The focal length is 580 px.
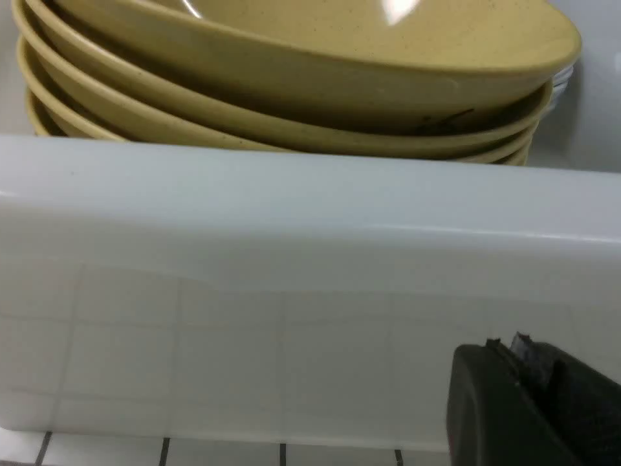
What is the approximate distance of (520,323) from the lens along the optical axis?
168mm

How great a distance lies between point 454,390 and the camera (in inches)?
4.77

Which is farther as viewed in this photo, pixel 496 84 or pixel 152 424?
pixel 152 424

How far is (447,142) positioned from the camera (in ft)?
0.583

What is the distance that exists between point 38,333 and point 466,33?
227 millimetres

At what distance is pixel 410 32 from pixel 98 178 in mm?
220

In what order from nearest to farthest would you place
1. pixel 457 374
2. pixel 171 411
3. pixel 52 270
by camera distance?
pixel 457 374
pixel 52 270
pixel 171 411

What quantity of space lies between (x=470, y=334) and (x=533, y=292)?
49 millimetres

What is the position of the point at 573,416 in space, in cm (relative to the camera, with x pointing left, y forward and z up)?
(-4.2, 9.5, -2.9)

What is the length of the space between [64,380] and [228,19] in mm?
197

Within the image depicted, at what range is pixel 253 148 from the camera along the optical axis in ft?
0.511

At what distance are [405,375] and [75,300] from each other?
104mm

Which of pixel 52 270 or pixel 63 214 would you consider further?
pixel 52 270

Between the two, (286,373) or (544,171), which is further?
(286,373)

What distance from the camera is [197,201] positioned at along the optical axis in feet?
0.399

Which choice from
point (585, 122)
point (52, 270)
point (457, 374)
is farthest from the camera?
point (585, 122)

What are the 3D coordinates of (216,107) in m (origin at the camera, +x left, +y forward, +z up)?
(0.025, 0.157, 0.034)

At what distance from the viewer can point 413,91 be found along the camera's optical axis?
0.530 ft

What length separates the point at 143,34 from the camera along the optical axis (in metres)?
0.153

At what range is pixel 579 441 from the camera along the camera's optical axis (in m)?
0.092

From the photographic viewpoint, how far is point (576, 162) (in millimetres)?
426

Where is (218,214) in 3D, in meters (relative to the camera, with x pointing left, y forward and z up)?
(0.019, 0.120, 0.004)

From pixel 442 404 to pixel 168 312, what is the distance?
0.331 ft
